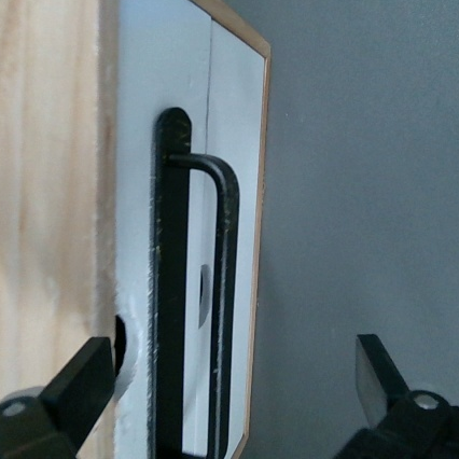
The black bar handle at (172, 297) sits 20.9 centimeters from the camera.
To bring the jaws onto the black bar handle at (172, 297) vertically in the wrist view, the gripper should travel 1.2 centimeters up.
To be in line with the black bar handle at (172, 297), the fingertips should slide 3.4 centimeters to the left.
